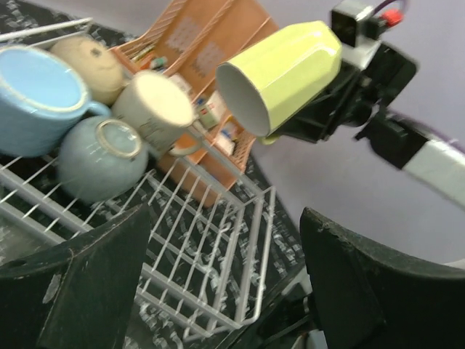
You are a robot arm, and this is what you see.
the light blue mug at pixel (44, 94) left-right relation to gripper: left
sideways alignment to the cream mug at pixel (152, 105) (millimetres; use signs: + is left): +96
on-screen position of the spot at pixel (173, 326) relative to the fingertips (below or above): below
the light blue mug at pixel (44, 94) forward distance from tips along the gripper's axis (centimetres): 16.9
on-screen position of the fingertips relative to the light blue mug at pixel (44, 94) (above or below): below
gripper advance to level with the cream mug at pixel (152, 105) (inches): 8.8
